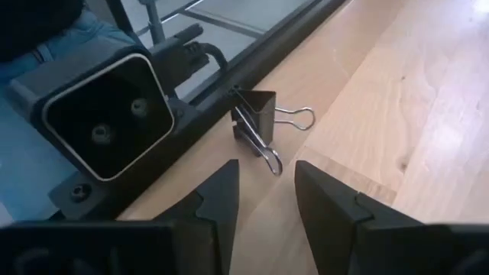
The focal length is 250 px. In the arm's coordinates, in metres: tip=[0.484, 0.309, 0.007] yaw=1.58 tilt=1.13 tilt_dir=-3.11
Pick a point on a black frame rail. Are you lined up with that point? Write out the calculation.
Black frame rail: pixel (228, 72)
Where the gripper would land if it went straight down: (267, 181)
Offset right in the image ~ -0.019 m
Offset up in the image ~ 0.075 m
Image right, in the arm's axes = (cos(yaw), sin(yaw)) = (cos(1.58), sin(1.58)) = (-0.009, 1.000)
Image up, in the arm's axes = (-sin(yaw), cos(yaw)) = (-1.000, -0.009)
Move = offset right * image right + offset up * image up = -0.019 * (-0.009, 1.000) + 0.075 * (-1.000, -0.009) = (-0.075, -0.020) m
Target = tip + move = (0.484, 0.309) + (-0.075, -0.020) = (0.409, 0.289) m
Distance to move = sqrt((-0.075)**2 + (-0.020)**2) = 0.078 m
Lined up (within 0.02 m)? 0.078 >= 0.02, so no
